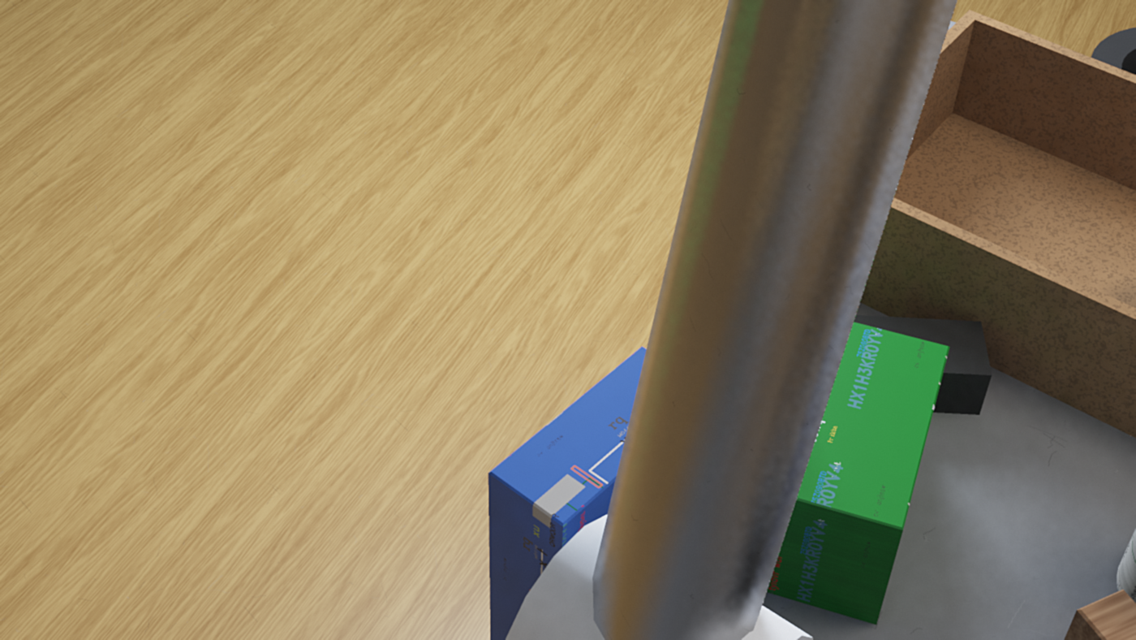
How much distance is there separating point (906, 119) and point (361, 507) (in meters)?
1.331

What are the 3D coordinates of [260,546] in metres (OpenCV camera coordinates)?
(-0.314, 0.231, 1.628)

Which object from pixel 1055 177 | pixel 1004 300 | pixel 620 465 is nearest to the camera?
pixel 620 465

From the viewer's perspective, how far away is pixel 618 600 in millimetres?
490

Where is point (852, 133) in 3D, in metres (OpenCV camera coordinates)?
(0.069, -0.045, 0.387)

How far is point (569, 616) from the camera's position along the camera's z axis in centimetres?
50.8

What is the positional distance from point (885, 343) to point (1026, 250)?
0.668 feet

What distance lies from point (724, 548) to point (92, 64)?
1931 millimetres

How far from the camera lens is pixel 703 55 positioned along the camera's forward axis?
2264mm

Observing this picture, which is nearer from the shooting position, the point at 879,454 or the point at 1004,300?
the point at 879,454

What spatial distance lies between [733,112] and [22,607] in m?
1.347

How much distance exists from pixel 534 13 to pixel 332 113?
36.7cm

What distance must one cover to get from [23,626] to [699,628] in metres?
1.229

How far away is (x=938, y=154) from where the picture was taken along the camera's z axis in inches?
39.71

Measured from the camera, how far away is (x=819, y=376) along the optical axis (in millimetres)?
436

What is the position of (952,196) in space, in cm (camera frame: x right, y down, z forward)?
(23.6, -7.6, 97.9)

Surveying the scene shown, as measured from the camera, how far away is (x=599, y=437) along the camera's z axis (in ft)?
1.975

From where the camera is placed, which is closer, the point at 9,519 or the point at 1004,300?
the point at 1004,300

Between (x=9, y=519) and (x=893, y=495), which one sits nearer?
(x=893, y=495)

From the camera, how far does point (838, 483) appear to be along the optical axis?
0.721m

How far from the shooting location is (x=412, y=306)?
74.17 inches

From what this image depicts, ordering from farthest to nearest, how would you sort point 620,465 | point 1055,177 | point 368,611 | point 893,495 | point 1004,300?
point 368,611, point 1055,177, point 1004,300, point 893,495, point 620,465

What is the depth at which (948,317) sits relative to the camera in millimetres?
879
